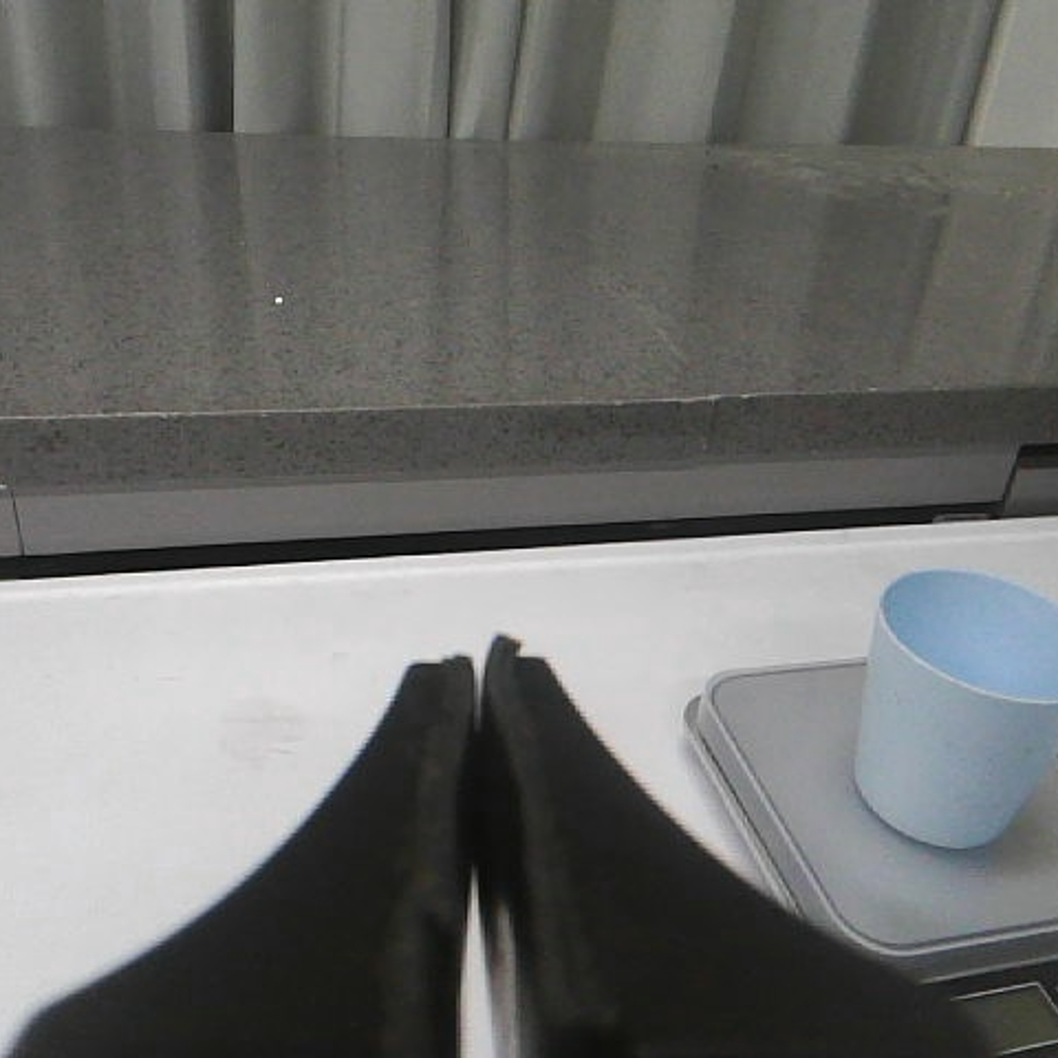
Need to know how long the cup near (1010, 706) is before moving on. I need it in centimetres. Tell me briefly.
End to end, the cup near (1010, 706) spans about 10.1 cm.

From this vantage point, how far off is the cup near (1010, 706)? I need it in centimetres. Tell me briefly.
The cup near (1010, 706) appears at a camera distance of 34.7 cm.

